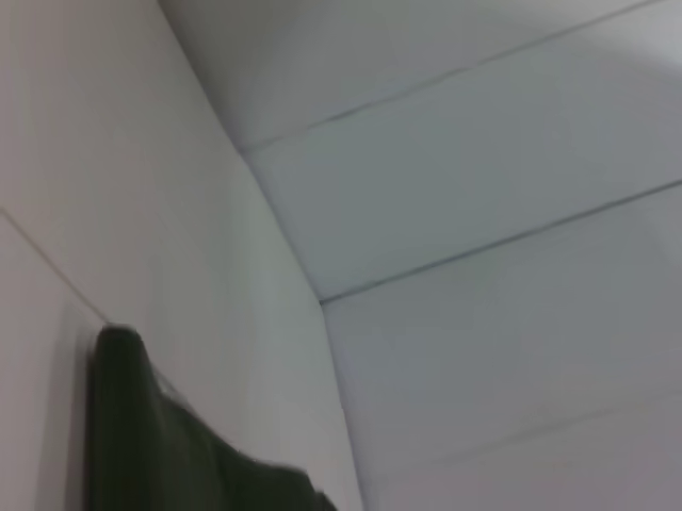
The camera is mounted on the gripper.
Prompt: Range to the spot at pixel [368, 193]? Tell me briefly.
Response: 1.098m, roughly.

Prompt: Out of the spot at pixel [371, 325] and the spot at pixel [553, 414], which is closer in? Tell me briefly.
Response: The spot at pixel [553, 414] is nearer.

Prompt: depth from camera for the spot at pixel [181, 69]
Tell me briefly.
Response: Approximately 0.814m.

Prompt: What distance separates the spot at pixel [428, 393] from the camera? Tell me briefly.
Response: The spot at pixel [428, 393] sits about 1.070m away.

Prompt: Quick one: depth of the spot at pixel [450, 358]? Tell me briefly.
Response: It's 1.098m away.

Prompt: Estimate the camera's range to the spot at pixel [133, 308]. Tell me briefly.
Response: Somewhere near 0.440m.

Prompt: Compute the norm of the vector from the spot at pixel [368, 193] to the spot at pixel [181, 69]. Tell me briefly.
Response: Around 0.397m.

